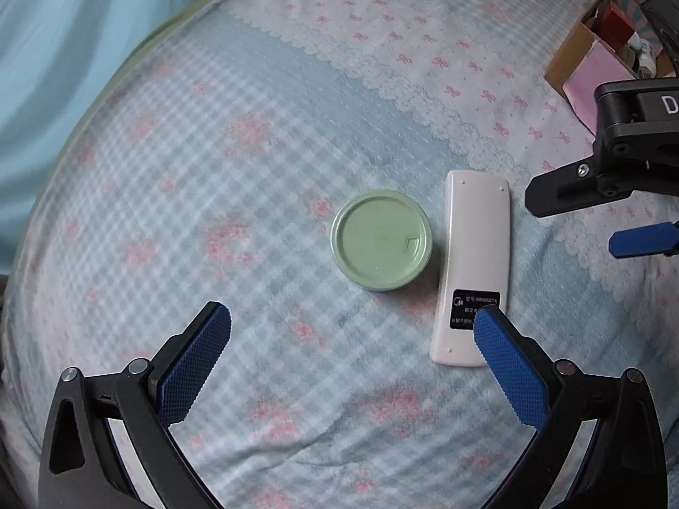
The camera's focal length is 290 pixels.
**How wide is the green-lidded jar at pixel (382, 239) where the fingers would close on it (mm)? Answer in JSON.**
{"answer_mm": 69}

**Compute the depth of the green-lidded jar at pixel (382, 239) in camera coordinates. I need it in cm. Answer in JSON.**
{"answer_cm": 19.4}

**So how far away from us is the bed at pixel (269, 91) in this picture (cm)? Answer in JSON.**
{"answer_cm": 27.0}

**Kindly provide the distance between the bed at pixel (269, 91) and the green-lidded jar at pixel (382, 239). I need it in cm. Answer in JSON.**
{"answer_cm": 19.7}

